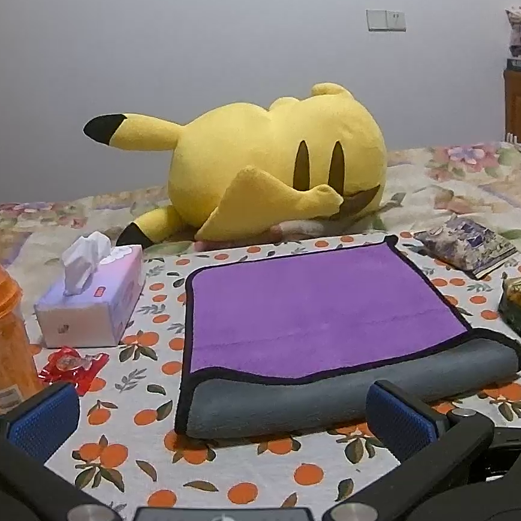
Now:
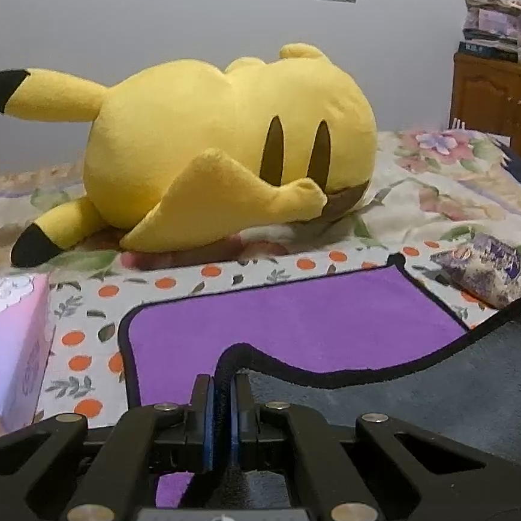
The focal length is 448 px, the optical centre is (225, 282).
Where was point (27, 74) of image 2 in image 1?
[124, 117]
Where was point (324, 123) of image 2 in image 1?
[338, 142]
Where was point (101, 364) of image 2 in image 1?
[173, 298]
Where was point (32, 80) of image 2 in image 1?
[128, 122]
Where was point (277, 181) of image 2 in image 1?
[304, 188]
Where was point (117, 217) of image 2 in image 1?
[192, 218]
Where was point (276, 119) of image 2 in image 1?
[302, 142]
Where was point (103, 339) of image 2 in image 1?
[176, 286]
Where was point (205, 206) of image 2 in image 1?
[249, 205]
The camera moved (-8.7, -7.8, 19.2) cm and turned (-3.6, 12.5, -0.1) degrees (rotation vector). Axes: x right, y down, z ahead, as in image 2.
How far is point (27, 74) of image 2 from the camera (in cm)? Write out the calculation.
Match in image 1: (124, 117)
Lens distortion: too large to triangulate
Estimated depth ≈ 44.0 cm
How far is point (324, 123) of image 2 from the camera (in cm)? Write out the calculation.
Match in image 1: (338, 142)
Lens distortion: too large to triangulate
Estimated depth ≈ 51.1 cm
